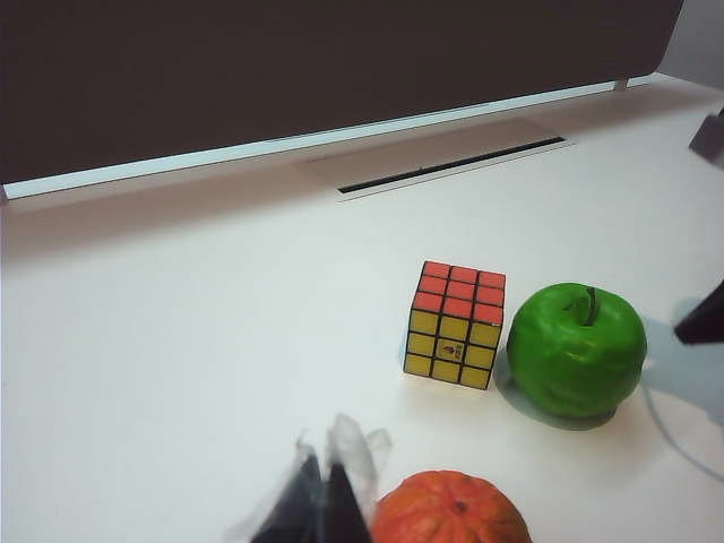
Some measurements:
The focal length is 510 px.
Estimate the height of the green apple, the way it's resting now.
It stands 70 millimetres high.
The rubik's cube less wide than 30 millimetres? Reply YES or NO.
NO
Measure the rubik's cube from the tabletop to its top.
Its top is 57 millimetres up.
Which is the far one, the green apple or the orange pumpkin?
The green apple is the farther one.
